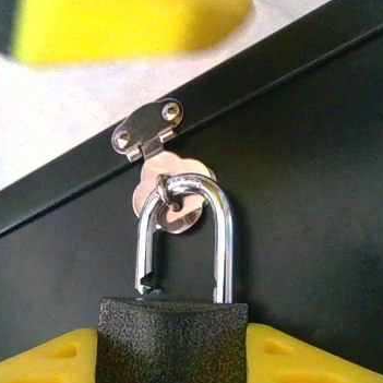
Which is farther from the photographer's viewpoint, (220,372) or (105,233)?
(105,233)

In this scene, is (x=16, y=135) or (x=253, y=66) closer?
(x=253, y=66)

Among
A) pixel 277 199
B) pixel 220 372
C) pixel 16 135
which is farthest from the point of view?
pixel 16 135

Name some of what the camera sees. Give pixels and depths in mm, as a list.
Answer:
- black box [364,179]: 96 mm

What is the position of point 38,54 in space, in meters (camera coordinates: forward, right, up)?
(0.070, -0.026, 0.023)

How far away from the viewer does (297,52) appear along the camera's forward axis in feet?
0.347

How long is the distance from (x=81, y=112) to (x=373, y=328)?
346mm

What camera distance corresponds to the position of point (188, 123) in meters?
0.108

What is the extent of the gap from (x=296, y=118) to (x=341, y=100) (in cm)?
1.1

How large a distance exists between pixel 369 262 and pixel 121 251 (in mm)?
59

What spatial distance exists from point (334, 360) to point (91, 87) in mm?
364

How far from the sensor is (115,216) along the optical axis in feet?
0.377

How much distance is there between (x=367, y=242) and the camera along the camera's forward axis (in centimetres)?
9.3

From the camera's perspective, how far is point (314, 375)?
0.072 metres

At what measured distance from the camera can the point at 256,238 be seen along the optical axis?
0.100 meters

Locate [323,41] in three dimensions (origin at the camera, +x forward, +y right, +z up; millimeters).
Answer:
(105, 32, 36)

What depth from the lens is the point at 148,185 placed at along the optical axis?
0.108 meters

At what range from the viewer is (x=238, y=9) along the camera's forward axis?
6.9cm
